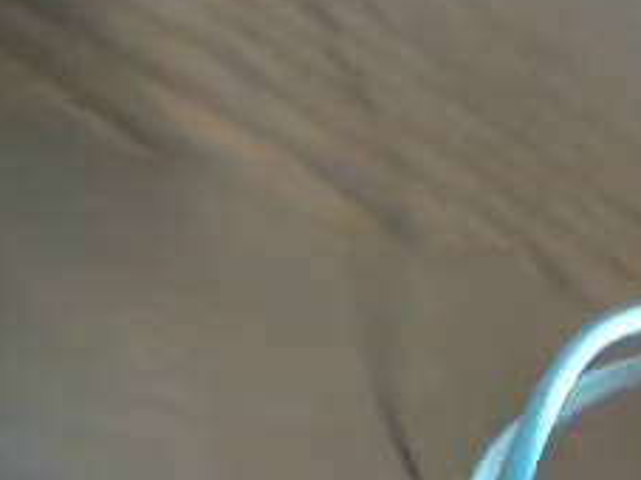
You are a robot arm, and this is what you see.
Depth ordering question: the spot at pixel column 393, row 382 in front of the spot at pixel column 608, row 52 relative to the camera?
yes
Quick one: the spot at pixel column 83, row 433 or the spot at pixel column 506, row 424, which is farther out from the camera?
spot at pixel column 506, row 424
I'd like the distance from the camera to the spot at pixel column 300, row 244. I need it in centimeters.
29.9
Tell me how far into the scene the spot at pixel column 227, row 103 sits, measured from the camera. I need it in centimeters.
28.9
Tell me the distance from the camera to the spot at pixel column 252, row 424. I need it in centimeters.
28.4
